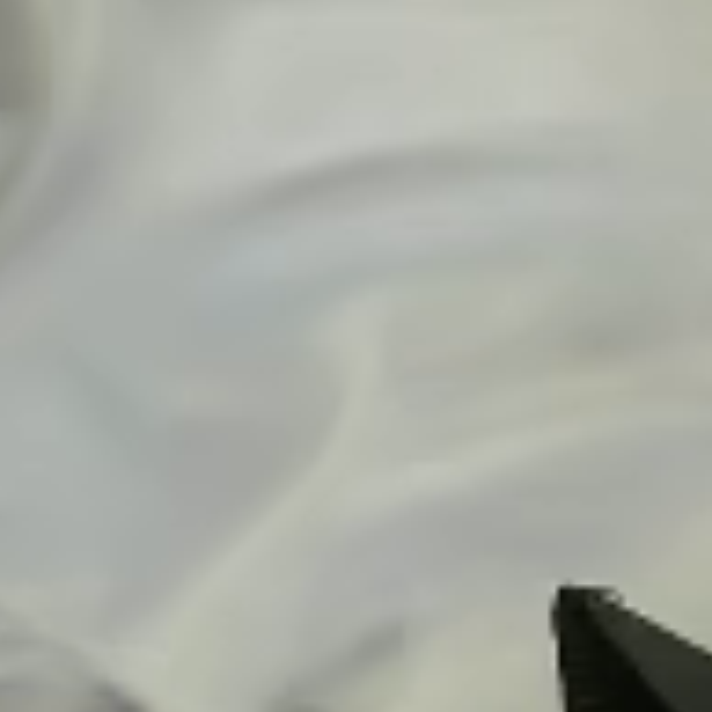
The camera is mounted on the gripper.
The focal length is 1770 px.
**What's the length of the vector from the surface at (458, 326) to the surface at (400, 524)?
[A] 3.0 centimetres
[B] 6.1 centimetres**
A

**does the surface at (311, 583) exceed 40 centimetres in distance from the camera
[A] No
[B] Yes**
A

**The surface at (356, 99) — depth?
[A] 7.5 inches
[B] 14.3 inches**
A

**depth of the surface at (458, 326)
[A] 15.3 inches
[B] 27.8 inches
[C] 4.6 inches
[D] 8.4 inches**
D

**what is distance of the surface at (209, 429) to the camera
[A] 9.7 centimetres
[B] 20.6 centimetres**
B

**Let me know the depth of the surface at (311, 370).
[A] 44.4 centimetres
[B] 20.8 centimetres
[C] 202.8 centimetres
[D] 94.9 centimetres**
B

